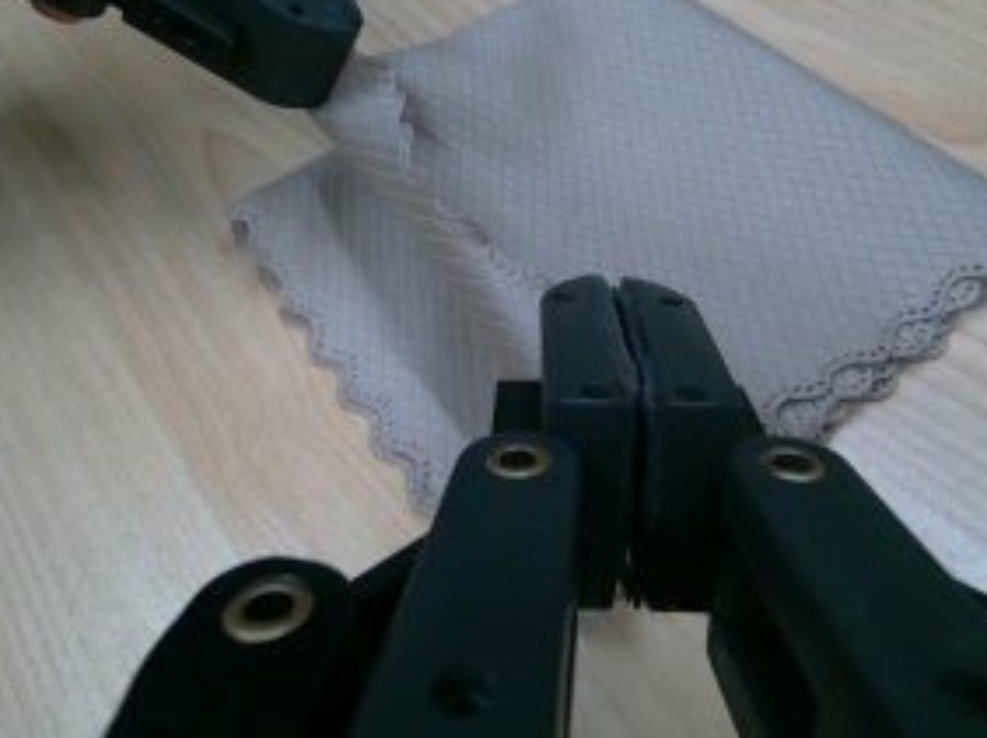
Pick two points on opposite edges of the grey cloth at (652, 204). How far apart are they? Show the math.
True size: about 12.4 cm
Endpoints: (357, 403), (830, 84)
Size in pixels = sqrt((830 - 357)^2 + (403 - 84)^2) = 571 px
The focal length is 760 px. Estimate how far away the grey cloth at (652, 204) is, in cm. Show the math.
Depth = focal length * true size / size in pixels = 760 * 12.4 / 571 = 16.5 cm
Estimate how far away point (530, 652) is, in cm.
5.1
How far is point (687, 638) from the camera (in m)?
0.12
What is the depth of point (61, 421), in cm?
15.9
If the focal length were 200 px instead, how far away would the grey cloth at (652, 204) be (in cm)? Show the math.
Depth = focal length * true size / size in pixels = 200 * 12.4 / 571 = 4.3 cm
